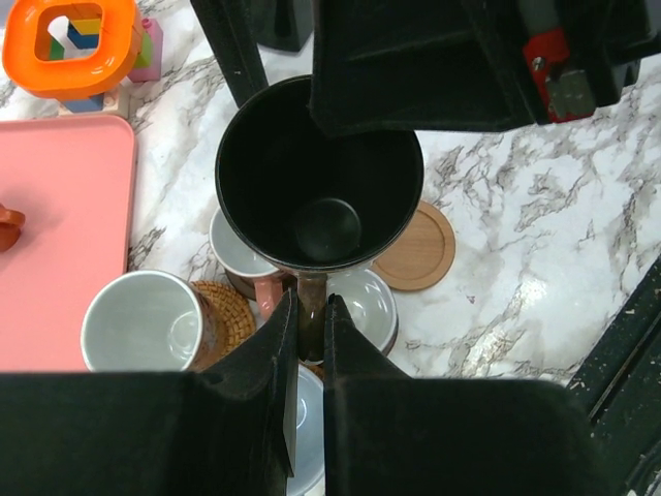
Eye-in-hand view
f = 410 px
<question>How do the point at (601,196) and the point at (184,38) compare, which is closer to the camera?</question>
<answer>The point at (601,196).</answer>
<question>Between the point at (157,144) and the point at (601,196), how far is it?</question>
<answer>Roughly 45.0 cm in a straight line.</answer>
<question>i need the depth for the point at (483,336)</question>
<answer>I'd say 36.2 cm.</answer>
<question>What is the Euclidean distance between the point at (483,336) and the point at (537,94)?</question>
<answer>31.8 cm</answer>
<question>How far back from the lens is the point at (580,360)?</question>
<answer>35.4 cm, roughly.</answer>
<question>Of the point at (537,94) and the point at (157,144), which lies nearer to the camera?</question>
<answer>The point at (537,94), I think.</answer>
<question>Depth to the point at (617,475), please.</question>
<answer>Its depth is about 33.0 cm.</answer>
<question>how far is the point at (617,475) from the point at (184,38) in real life</question>
<answer>Somewhere around 59.7 cm.</answer>
